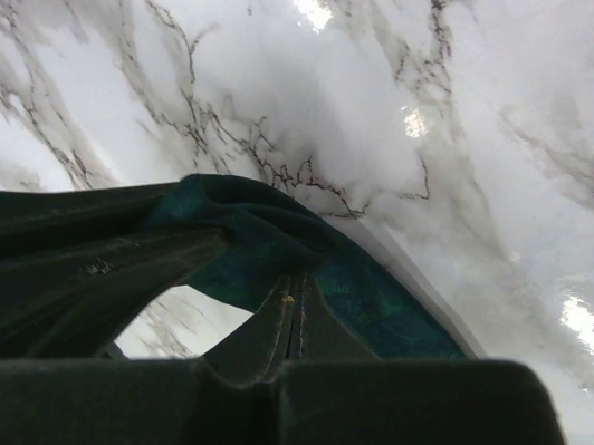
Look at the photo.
How far is the point at (60,99) beyond the point at (471,240) as seen from the camera?
Options: 8 cm | 17 cm
Answer: 8 cm
I need to know which is nearer the camera, the point at (326,52) or the point at (518,16).
Options: the point at (518,16) | the point at (326,52)
Answer: the point at (518,16)
I want to know how far the point at (175,245) is from the camera.
Options: 3 cm | 12 cm | 5 cm
Answer: 12 cm
What's the depth to the point at (593,155)?
Options: 12 cm | 23 cm
Answer: 12 cm
Now find how far the point at (326,52) is from the point at (270,288).
Options: 8 cm | 15 cm
Answer: 8 cm
The point at (270,288) — depth?
Options: 8 cm | 15 cm
Answer: 15 cm
What's the length of the vector from the point at (175,245) to the point at (593,155)?
Options: 6 cm | 12 cm
Answer: 12 cm
